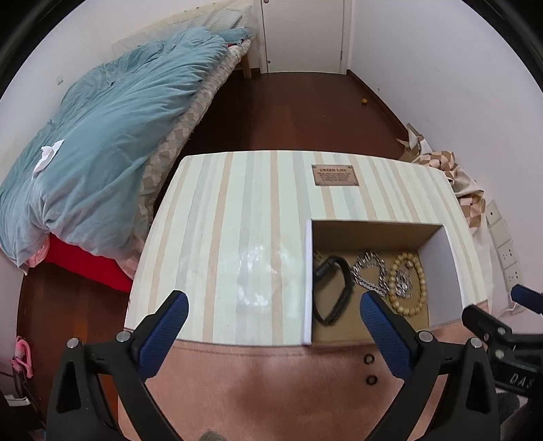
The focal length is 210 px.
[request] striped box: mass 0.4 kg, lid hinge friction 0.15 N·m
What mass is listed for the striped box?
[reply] 0.4 kg
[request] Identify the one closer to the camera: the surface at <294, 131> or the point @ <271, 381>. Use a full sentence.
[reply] Looking at the surface at <294, 131> and the point @ <271, 381>, the camera sits closer to the point @ <271, 381>.
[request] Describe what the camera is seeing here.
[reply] Black gripper fingers reach in over a table with a striped box whose open compartment holds a black curved item, a chain and a beaded bracelet, with a bed under a blue cover behind it on the left.
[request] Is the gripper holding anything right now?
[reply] No, nothing visible in its grip.
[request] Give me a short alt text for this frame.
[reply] Striped box with jewellery-like items in a bedroom, seen past black gripper fingers.
